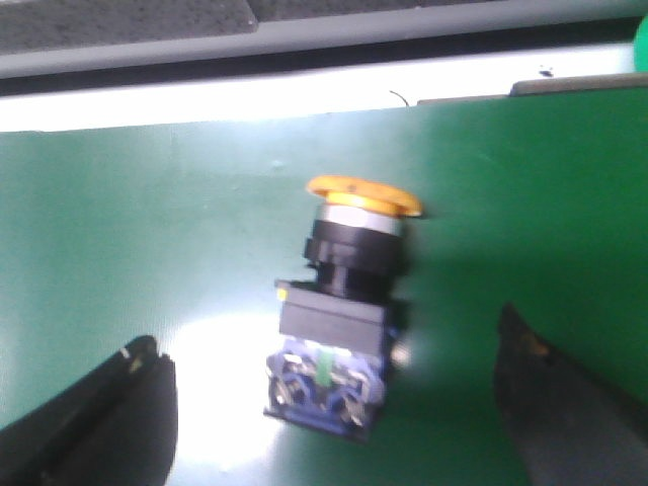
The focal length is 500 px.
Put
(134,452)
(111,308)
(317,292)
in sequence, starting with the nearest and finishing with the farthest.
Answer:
(134,452), (317,292), (111,308)

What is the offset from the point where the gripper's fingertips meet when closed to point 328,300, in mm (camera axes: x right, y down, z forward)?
(-1, -12, 30)

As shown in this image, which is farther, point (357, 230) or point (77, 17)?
point (77, 17)

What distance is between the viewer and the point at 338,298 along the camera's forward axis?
0.480ft

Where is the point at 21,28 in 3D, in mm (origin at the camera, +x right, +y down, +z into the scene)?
(-130, -88, 219)

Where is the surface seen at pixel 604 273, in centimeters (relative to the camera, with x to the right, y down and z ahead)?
(9.5, 1.4, 16.7)

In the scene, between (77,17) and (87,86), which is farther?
(87,86)

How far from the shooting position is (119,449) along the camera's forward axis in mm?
92

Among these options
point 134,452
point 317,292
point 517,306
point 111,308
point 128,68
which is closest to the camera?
point 134,452

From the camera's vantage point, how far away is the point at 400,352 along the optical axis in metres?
0.17

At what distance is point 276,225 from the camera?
7.47 inches

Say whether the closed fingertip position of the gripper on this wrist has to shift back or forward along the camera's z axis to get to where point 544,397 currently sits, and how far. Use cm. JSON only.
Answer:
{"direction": "back", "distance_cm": 2.4}

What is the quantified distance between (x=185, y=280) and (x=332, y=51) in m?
0.14

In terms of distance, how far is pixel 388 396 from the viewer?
17.2cm

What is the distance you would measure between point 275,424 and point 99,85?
0.20 meters

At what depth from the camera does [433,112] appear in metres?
0.19

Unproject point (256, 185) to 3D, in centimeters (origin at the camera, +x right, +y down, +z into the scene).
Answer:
(-2.5, -1.8, 19.4)

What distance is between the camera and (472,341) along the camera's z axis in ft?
0.56

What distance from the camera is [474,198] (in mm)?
179

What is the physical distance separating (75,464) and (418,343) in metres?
0.12

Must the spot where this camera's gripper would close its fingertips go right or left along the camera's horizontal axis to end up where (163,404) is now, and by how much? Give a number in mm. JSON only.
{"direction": "left", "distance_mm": 38}

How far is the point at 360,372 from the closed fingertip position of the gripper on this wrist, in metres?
0.03

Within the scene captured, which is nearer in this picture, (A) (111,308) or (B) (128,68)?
(A) (111,308)

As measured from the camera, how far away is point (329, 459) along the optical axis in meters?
0.17

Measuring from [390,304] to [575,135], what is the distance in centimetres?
8.8

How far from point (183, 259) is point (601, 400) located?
0.496 ft

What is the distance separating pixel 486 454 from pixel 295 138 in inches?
5.13
